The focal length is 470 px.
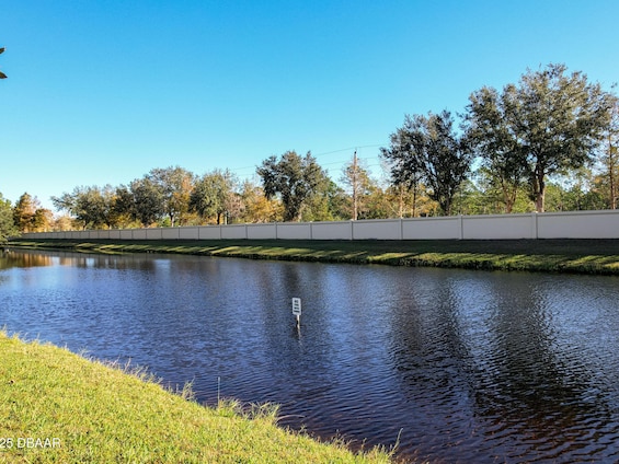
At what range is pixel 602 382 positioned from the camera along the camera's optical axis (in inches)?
276

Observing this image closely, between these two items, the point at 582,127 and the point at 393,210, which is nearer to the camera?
the point at 582,127

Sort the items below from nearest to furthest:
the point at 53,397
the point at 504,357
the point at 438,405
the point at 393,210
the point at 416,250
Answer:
the point at 53,397, the point at 438,405, the point at 504,357, the point at 416,250, the point at 393,210

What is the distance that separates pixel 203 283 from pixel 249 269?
282 inches

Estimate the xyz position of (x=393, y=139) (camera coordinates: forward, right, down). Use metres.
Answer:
(44.46, 8.02, -8.79)

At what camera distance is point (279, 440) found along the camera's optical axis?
15.3 feet

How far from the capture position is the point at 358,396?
22.2 feet

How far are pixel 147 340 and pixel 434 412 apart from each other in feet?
21.8

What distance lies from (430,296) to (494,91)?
27070 millimetres

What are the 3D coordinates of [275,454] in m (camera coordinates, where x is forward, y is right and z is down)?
(4.17, -0.30, 1.97)

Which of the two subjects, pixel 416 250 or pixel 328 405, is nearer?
pixel 328 405

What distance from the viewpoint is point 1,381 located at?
18.2 feet

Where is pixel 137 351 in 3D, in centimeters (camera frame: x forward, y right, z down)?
(947, -341, 239)

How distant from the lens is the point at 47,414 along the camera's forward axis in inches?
180

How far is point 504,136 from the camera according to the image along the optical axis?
118ft

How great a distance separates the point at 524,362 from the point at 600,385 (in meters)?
1.43

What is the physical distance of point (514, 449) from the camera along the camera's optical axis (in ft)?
16.7

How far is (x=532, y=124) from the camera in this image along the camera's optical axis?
33.9 meters

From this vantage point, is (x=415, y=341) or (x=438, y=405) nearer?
(x=438, y=405)

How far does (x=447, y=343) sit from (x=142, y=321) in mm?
7813

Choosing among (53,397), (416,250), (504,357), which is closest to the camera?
(53,397)

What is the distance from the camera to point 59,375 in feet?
19.9

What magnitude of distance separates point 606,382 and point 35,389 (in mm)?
7775
